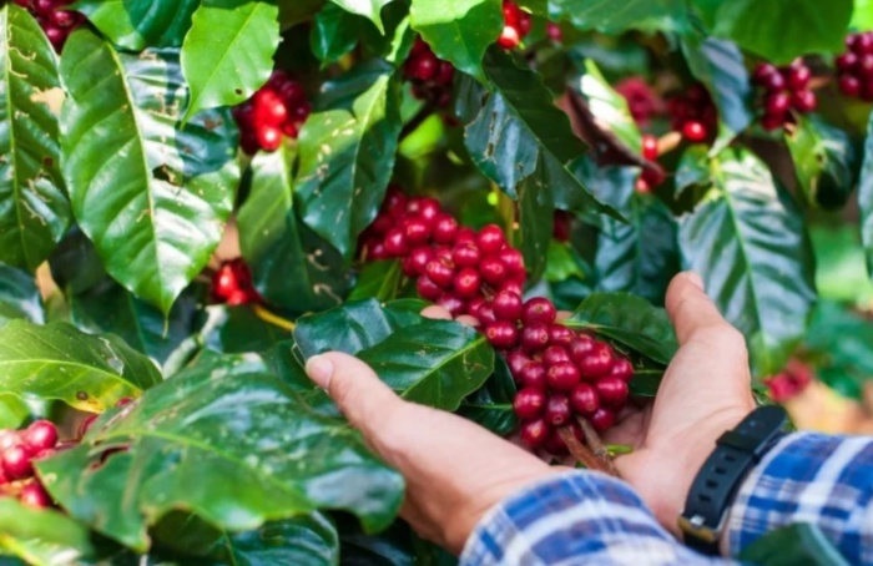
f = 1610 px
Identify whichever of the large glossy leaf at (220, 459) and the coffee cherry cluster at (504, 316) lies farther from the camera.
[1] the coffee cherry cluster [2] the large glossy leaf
[1]
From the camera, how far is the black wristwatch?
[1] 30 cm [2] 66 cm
[2]
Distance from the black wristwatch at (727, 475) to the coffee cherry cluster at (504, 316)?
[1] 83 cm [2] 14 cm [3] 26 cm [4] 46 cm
[2]
